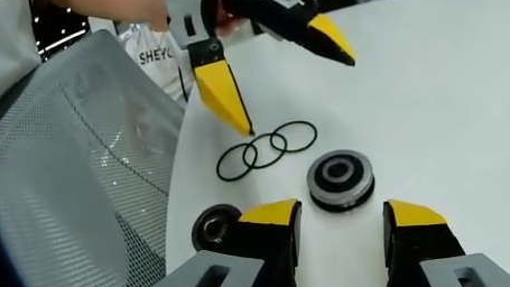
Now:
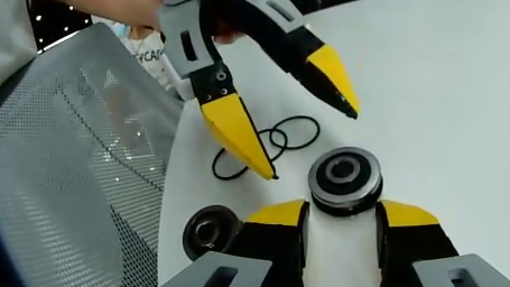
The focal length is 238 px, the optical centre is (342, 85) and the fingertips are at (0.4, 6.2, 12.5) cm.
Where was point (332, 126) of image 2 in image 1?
[328, 128]
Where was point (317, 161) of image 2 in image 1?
[315, 162]
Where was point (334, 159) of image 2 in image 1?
[330, 161]
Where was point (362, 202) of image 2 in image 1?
[356, 199]
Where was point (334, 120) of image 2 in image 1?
[331, 123]
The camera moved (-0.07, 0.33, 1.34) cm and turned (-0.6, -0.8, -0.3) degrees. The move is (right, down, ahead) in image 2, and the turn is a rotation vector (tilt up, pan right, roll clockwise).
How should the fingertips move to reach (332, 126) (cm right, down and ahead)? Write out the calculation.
Same point in image 1: (328, 128)
Lens distortion: small
Corrected for the turn = (328, 128) rotated by (0.6, 0.8, 0.3) degrees = (331, 125)
Disparity in x = 331 - 332 = -1 px, too small to triangulate
Depth: about 19.5 cm
Right of the camera = (x - centre x) * depth / focal length = (332 - 342) * 19.5 / 238 = -0.8 cm
Down from the camera = (y - centre y) * depth / focal length = (126 - 85) * 19.5 / 238 = 3.4 cm
From the fingertips = (right, down, depth) - fingertips = (-0.8, 3.4, 19.5) - (0.4, 6.2, 12.5) = (-1.2, -2.8, 7.0) cm
Is that point where the fingertips would close? no
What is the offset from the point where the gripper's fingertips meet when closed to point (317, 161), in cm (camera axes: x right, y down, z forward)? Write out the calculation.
Same point in image 1: (315, 162)
Lens distortion: small
Corrected for the turn = (315, 162) rotated by (0.6, 0.8, 0.3) degrees = (318, 159)
Disparity in y = 159 - 161 = -2 px, too small to triangulate
Depth: about 13.8 cm
Right of the camera: about -1.5 cm
Down from the camera: about 4.6 cm
From the fingertips = (right, down, depth) - fingertips = (-1.5, 4.6, 13.8) - (0.4, 6.2, 12.5) = (-1.9, -1.6, 1.3) cm
Is that point where the fingertips would close? maybe
